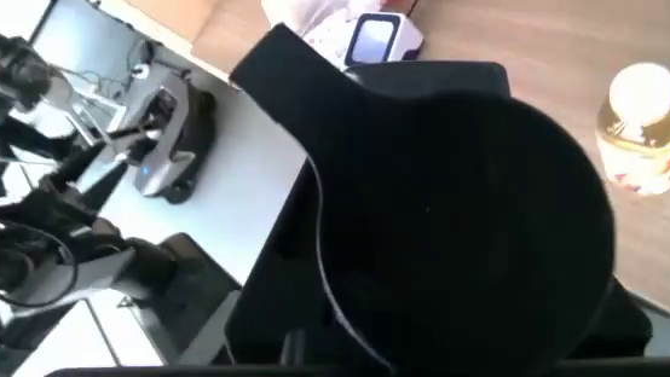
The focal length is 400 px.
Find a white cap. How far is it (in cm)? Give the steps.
Pixel: (642, 91)
Edges: (643, 63), (643, 125)
Size in pixels = 125 - 63 = 62 px
Real size ≈ 4.7 cm
Distance = focal length × real size / size in pixels = 400 × 4.7 / 62 = 30.3 cm
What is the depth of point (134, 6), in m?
0.900
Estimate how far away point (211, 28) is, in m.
0.995
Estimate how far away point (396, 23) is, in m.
0.578
